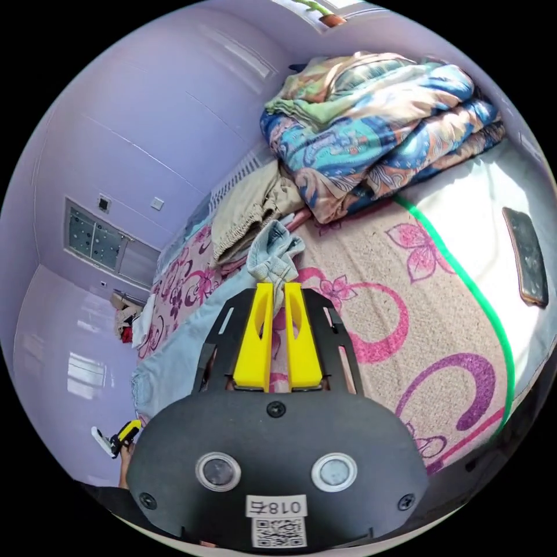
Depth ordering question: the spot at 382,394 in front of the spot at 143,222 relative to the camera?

yes

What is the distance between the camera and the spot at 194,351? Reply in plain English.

The depth is 0.425m.

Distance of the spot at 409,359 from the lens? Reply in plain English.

0.162m, roughly.

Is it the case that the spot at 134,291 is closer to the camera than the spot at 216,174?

no

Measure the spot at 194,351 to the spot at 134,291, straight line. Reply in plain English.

That's roughly 2.539m.

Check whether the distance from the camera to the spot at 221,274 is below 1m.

yes

